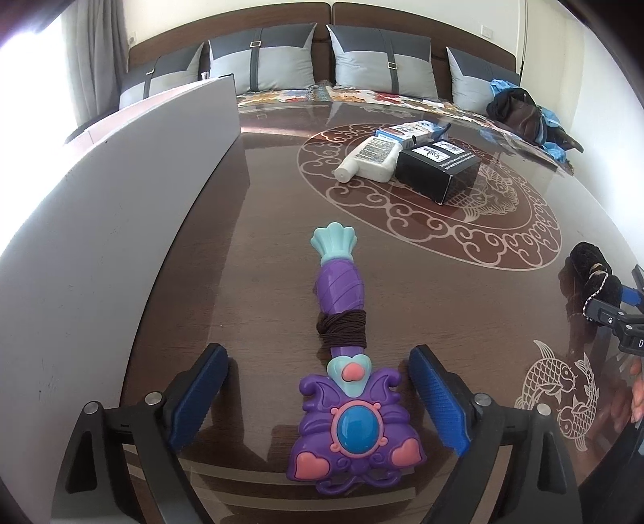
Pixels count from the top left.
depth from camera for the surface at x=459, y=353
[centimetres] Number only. 11.5
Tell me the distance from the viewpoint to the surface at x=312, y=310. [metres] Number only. 0.134
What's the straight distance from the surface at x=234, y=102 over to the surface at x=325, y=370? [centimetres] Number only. 35.3
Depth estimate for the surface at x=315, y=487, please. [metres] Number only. 0.074
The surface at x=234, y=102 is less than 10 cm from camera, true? no
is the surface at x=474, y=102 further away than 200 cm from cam no
